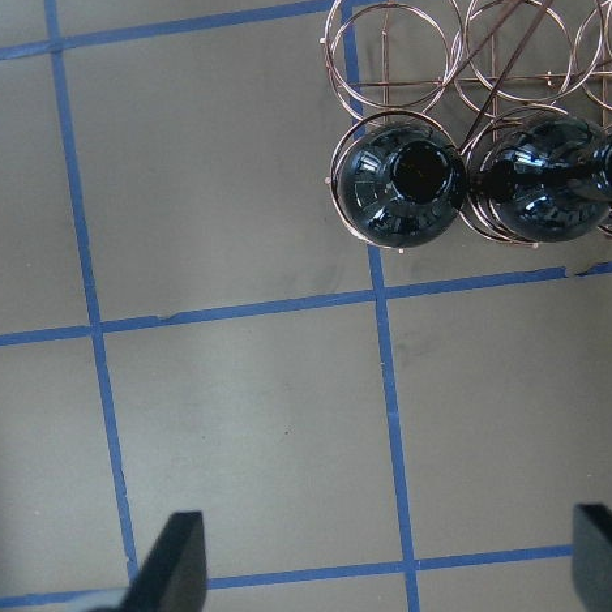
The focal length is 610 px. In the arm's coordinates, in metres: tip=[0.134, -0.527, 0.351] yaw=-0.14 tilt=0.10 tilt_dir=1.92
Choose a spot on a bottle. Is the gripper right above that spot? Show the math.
Bottle: at (402, 187)
Going straight down, the gripper lands at: (374, 356)
Gap right in the image ≈ 0.011 m
Gap up in the image ≈ 0.101 m
Image right, in the arm's axes = (cos(yaw), sin(yaw)) = (cos(-0.14), sin(-0.14)) = (0.990, -0.140)
Image up, in the arm's axes = (-sin(yaw), cos(yaw)) = (0.140, 0.990)
Move = gap right × image right + gap up × image up = 0.011 × (0.990, -0.140) + 0.101 × (0.140, 0.990) = (0.025, 0.098) m
Goal = tip + move = (0.134, -0.527) + (0.025, 0.098) = (0.159, -0.429) m
Length of the move = √(0.025² + 0.098²) = 0.101 m
Lined up (within 0.02 m)? 0.101 ≥ 0.02, so no
